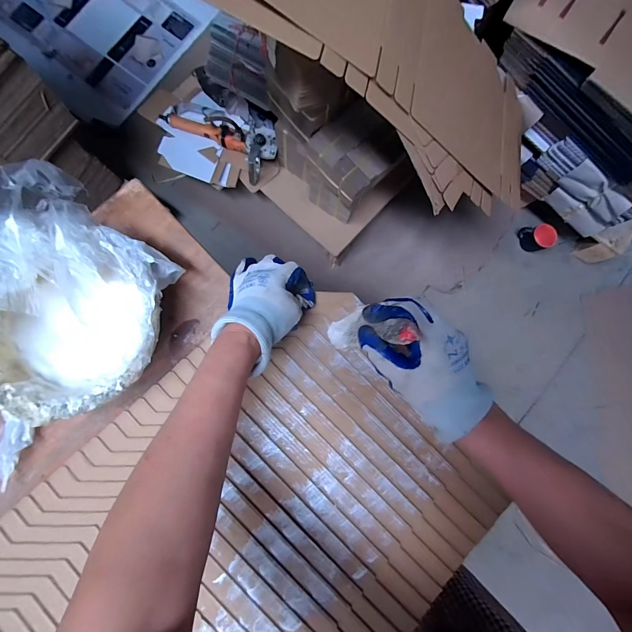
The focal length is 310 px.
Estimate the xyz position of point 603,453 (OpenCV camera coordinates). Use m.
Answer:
(1.435, 0.686, 1.542)

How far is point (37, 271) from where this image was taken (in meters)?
0.306

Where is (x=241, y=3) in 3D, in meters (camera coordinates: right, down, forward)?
(-0.117, -0.490, 0.484)

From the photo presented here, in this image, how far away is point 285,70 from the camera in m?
0.645

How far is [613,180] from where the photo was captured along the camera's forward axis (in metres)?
0.884

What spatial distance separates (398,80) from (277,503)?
722mm

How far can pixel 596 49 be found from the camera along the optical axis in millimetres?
762

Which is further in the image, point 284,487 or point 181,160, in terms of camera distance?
point 181,160

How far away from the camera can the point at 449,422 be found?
0.916 ft

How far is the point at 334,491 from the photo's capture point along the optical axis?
367 millimetres

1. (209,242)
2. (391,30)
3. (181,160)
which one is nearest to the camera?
(391,30)

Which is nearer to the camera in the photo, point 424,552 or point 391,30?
point 424,552

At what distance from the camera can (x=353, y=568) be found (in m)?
0.356

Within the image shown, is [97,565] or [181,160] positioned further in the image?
[181,160]

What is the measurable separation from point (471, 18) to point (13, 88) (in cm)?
106.0

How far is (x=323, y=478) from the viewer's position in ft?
1.203

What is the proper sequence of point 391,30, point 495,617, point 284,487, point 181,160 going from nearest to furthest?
point 284,487
point 495,617
point 391,30
point 181,160

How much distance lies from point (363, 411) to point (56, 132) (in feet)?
3.107

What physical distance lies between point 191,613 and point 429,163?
29.20 inches

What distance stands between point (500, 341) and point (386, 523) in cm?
108.9

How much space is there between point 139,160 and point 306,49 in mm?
923

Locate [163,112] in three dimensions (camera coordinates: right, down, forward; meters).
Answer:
(-0.475, -0.634, 0.962)

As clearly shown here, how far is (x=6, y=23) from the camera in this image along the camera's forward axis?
1.180m
